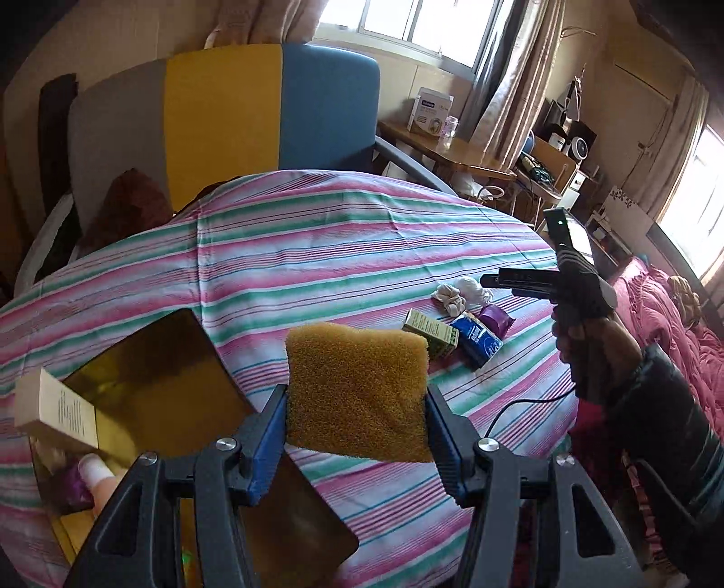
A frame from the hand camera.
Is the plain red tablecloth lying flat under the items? It's striped, not plain red.
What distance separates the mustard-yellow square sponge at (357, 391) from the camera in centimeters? 10 centimetres
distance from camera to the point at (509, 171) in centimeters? 113 centimetres
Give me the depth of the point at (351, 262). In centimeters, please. 43 centimetres
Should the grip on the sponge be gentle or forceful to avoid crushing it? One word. Gentle
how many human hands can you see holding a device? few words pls Just one hand.
